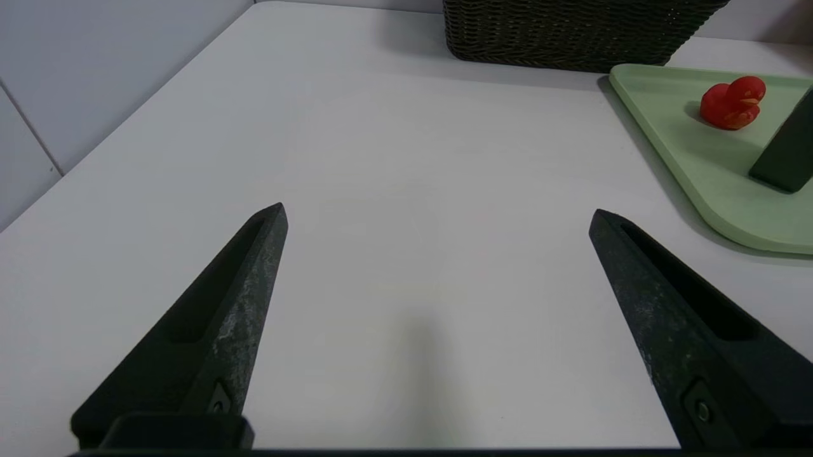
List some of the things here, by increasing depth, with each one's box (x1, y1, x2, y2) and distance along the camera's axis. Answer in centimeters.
green tray: [610, 64, 813, 254], 32.1 cm
red rubber duck: [700, 76, 766, 130], 35.0 cm
black wicker basket: [444, 0, 729, 72], 40.5 cm

